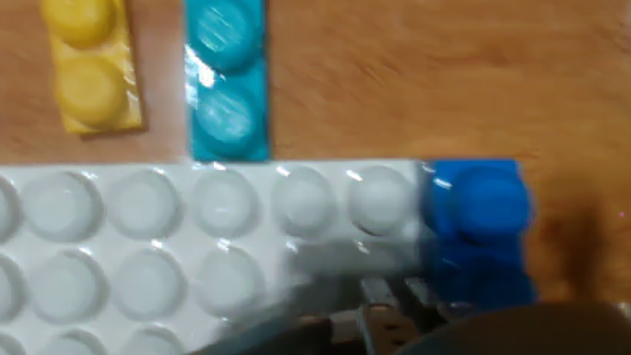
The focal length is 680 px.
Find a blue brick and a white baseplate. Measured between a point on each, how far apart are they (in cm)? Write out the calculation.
Blue brick: at (476, 197), depth ≈ 23.4 cm
White baseplate: at (5, 286), depth ≈ 26.5 cm
Gap in the image plane ≈ 17.8 cm
Depth gap = 26.5 - 23.4 = 3.1 cm
Total distance = √(gap in the image plane² + depth gap²) = √(17.8² + 3.1²) = 18.1 cm
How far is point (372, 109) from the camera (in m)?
0.31
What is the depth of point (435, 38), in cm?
31.0
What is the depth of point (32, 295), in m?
0.27
